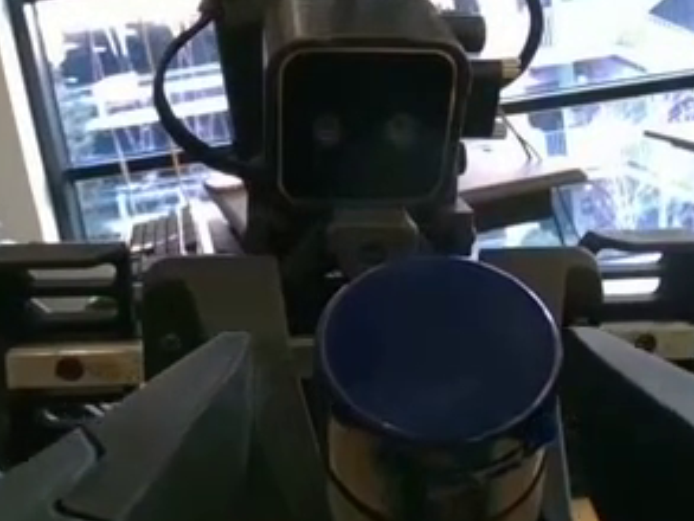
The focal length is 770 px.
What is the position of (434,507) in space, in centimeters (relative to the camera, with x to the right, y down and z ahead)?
(1.1, 3.0, 9.3)

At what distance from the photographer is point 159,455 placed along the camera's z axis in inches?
2.70

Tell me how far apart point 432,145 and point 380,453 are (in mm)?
121

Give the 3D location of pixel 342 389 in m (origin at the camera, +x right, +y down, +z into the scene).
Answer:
(-0.001, 0.015, 0.090)

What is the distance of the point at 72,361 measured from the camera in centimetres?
18.3

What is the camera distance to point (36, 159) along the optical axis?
3264 mm

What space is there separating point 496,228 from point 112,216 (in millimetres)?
2733

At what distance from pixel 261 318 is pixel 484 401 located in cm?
7.5

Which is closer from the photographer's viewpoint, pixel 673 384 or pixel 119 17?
pixel 673 384

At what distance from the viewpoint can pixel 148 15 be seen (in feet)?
10.522

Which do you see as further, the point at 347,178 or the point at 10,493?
the point at 347,178

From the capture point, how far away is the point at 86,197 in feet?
11.145

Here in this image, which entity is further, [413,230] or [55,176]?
[55,176]

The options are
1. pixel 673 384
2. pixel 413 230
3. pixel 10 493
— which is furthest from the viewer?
pixel 413 230

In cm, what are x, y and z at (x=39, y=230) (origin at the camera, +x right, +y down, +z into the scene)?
(-129.7, -12.7, 321.2)

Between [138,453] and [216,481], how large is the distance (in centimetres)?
1.8

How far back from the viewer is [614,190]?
132.91 inches

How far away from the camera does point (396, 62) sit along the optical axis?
0.601 ft

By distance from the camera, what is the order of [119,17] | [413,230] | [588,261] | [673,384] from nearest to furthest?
[673,384] < [588,261] < [413,230] < [119,17]

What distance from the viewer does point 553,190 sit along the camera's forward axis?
984 millimetres

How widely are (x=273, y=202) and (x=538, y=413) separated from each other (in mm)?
122

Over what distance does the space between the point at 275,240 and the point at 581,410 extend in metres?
0.109

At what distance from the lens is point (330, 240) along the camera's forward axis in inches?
7.62
